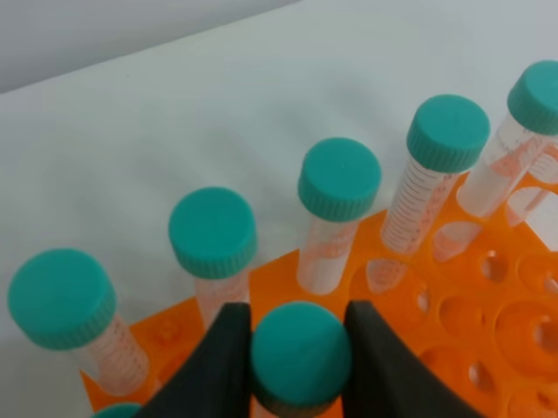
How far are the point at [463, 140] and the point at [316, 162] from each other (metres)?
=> roughly 0.039 m
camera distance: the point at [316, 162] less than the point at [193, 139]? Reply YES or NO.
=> YES
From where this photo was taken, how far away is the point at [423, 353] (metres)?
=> 0.182 m.
